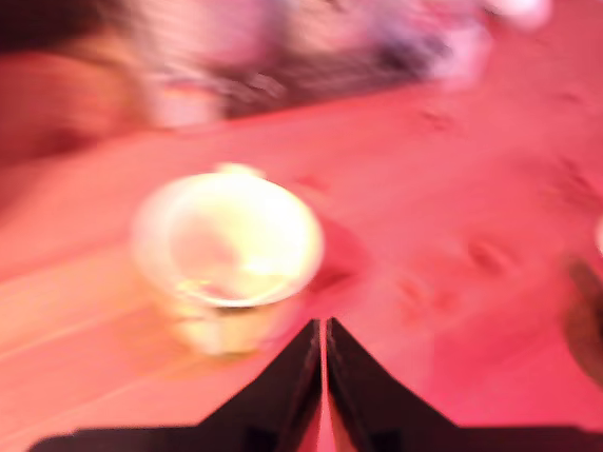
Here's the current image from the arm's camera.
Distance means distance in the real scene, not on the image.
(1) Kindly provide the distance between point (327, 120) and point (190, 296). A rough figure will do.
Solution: 25 centimetres
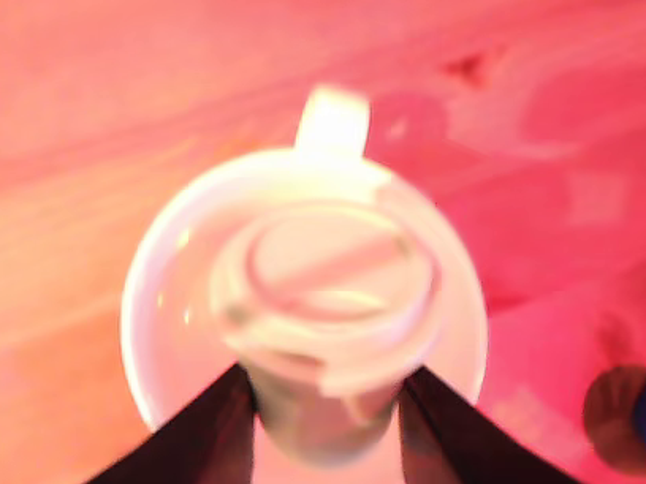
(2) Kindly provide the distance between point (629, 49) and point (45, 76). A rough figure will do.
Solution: 22 centimetres
